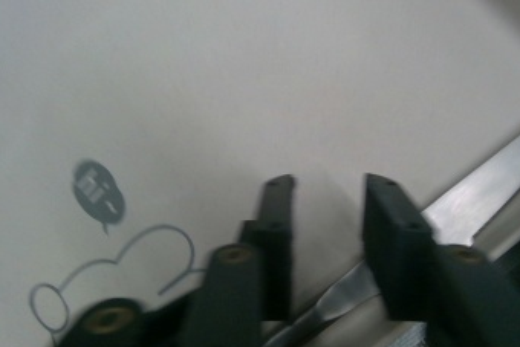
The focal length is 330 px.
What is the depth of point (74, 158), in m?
0.145
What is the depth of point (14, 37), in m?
0.157
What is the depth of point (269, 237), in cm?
7.5
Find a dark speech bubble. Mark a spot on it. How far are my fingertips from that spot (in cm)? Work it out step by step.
Where the fingertips would meet: at (324, 202), depth ≈ 11.2 cm
Dark speech bubble: at (98, 194), depth ≈ 14.2 cm
Ahead = object depth - fingertip depth = 14.2 - 11.2 = 3.0 cm
Right of the fingertips ≈ -9.4 cm
Down from the fingertips ≈ -0.1 cm
Distance = √(ahead² + right² + down²) = √(3.0² + (-9.4)² + (-0.1)²) = 9.9 cm
